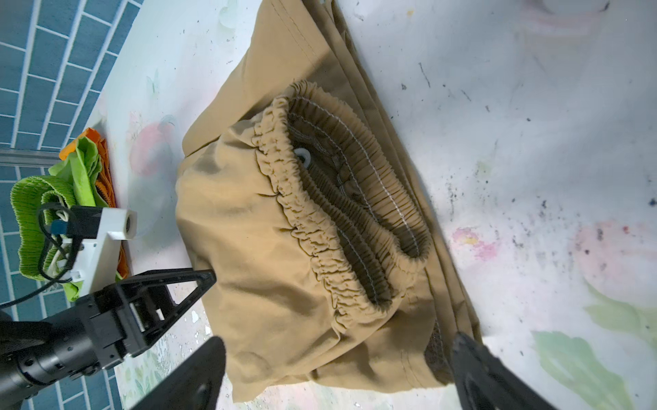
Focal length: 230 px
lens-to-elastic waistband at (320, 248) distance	142mm
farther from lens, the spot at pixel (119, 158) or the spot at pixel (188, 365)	the spot at pixel (119, 158)
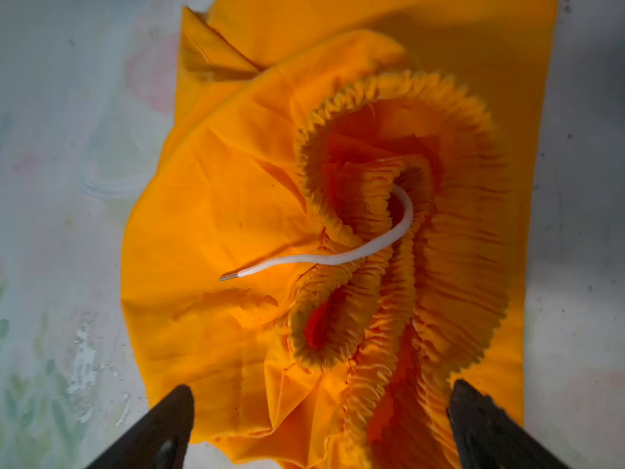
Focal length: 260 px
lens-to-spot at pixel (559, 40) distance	148mm
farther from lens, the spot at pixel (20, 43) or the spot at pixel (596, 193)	the spot at pixel (20, 43)
